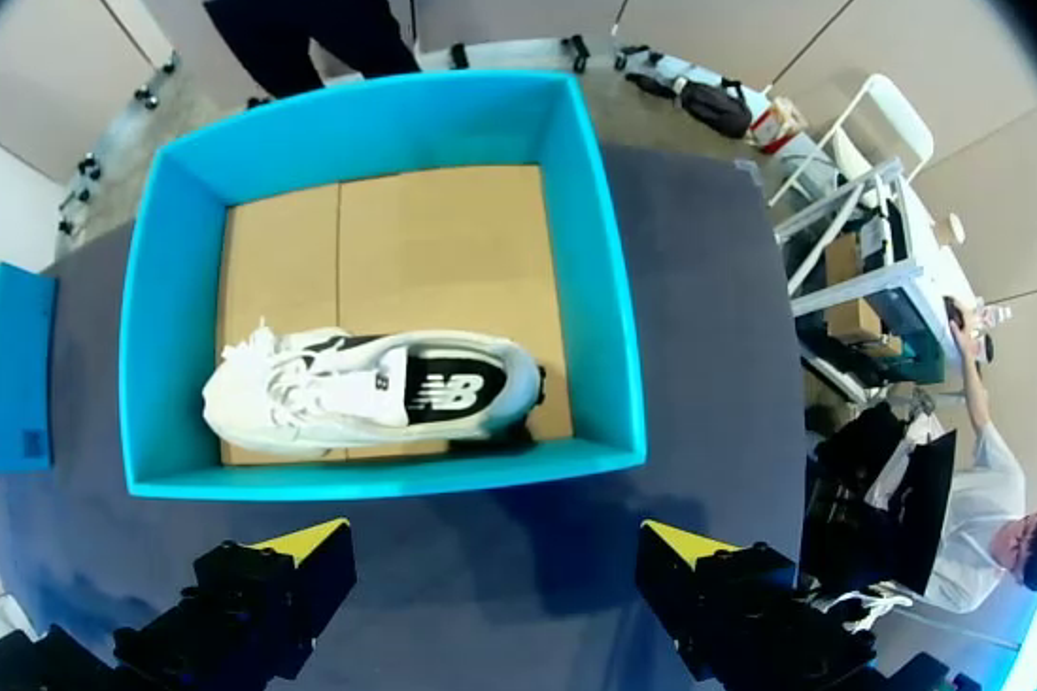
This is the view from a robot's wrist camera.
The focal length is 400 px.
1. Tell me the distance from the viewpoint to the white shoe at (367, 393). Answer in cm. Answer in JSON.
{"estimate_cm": 25.1}
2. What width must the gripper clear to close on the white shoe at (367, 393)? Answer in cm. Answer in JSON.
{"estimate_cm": 7.6}
